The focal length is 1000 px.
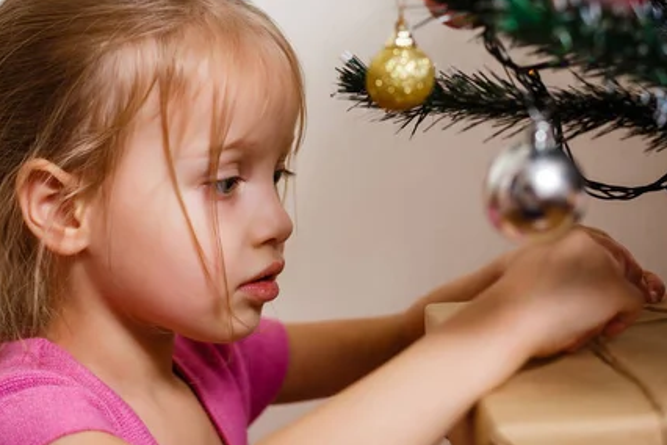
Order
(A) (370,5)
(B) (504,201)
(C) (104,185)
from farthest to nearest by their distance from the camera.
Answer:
(A) (370,5)
(C) (104,185)
(B) (504,201)

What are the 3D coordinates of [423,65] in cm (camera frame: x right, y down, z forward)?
(5, -9, 55)

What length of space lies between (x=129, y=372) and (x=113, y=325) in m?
0.04

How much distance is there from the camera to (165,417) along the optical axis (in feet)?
2.50

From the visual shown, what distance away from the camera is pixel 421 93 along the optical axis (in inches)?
21.5

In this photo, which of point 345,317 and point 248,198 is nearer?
point 248,198

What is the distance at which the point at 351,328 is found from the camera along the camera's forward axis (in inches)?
35.6

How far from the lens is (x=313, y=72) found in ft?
3.14

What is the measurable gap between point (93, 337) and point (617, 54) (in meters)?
0.46

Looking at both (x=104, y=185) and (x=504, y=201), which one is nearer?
(x=504, y=201)

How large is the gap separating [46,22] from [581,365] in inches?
17.1

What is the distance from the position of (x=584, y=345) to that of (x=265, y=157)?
263mm

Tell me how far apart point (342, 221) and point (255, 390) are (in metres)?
0.19

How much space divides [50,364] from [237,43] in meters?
0.26

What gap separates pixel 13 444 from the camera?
0.61 meters

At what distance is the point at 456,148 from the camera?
38.4 inches

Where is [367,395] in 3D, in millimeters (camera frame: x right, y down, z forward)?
(18, 91, 522)

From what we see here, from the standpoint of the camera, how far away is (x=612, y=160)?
3.14 feet

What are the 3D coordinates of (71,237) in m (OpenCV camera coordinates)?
(-0.18, 0.01, 0.69)

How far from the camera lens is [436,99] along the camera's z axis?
59cm

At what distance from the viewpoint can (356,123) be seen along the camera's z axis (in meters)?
0.97

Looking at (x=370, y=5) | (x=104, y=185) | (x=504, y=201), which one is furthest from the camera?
(x=370, y=5)

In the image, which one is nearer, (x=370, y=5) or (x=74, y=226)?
(x=74, y=226)
